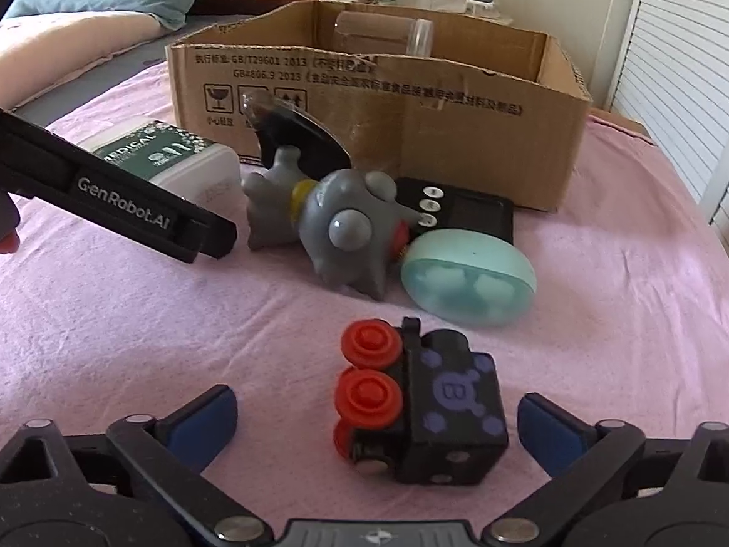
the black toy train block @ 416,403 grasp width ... 2 in
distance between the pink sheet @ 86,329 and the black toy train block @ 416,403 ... 6 in
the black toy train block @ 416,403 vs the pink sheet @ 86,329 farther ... the pink sheet
